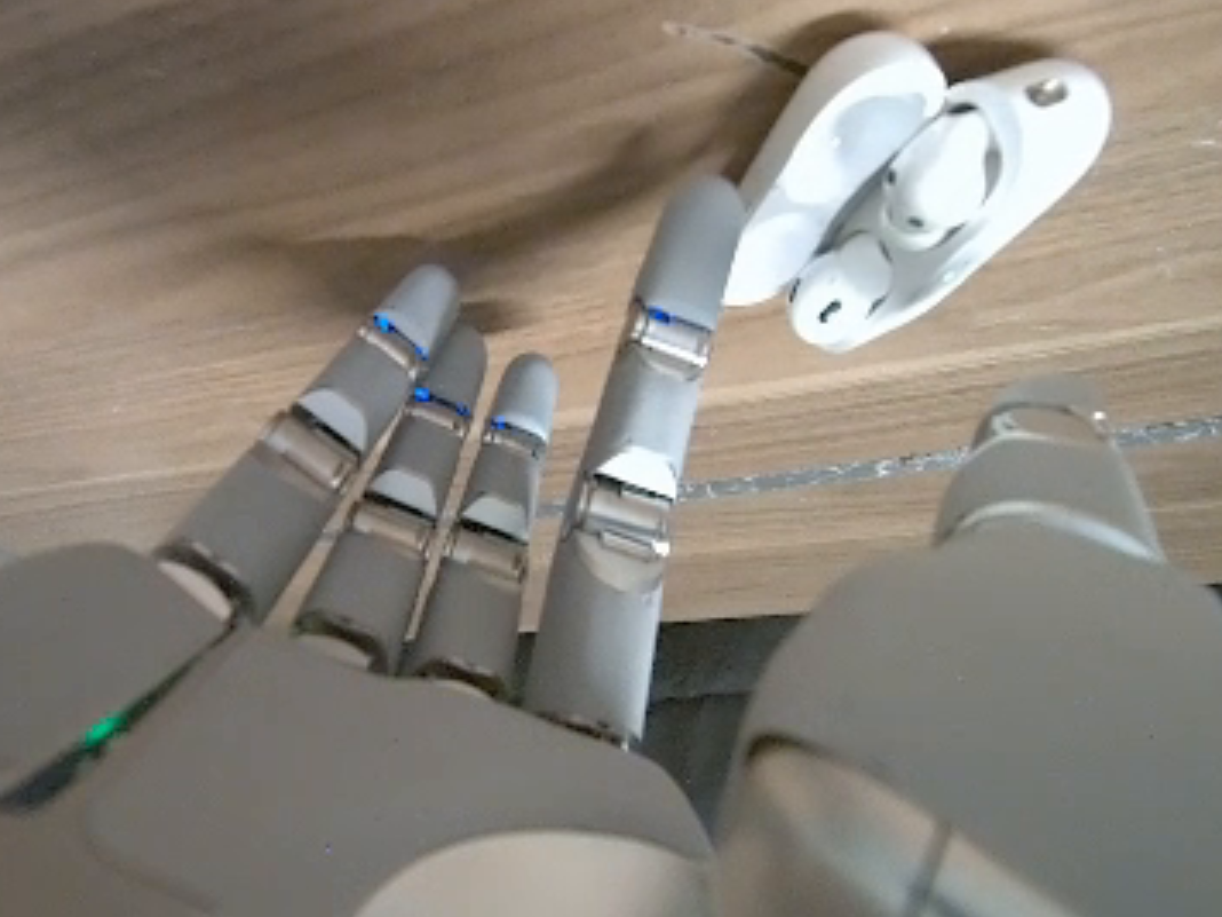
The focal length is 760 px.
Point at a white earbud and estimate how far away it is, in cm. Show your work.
Pixel: (935, 180)
Endpoints: (904, 149), (972, 217)
Size in the image = √((972 − 904)² + (217 − 149)²) = 96 px
Real size ≈ 1.7 cm
Depth = focal length × real size / size in the image = 760 × 1.7 / 96 = 13.5 cm
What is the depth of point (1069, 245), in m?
0.179
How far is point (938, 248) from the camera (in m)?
0.143
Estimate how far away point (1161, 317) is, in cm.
20.7
